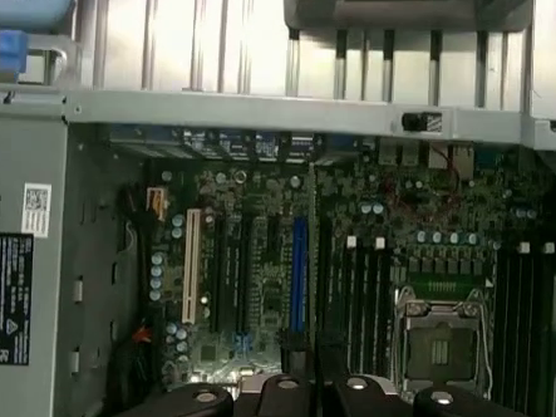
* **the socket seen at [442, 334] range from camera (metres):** 0.391
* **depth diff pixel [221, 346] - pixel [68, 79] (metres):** 0.124
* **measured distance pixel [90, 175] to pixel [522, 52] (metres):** 0.363
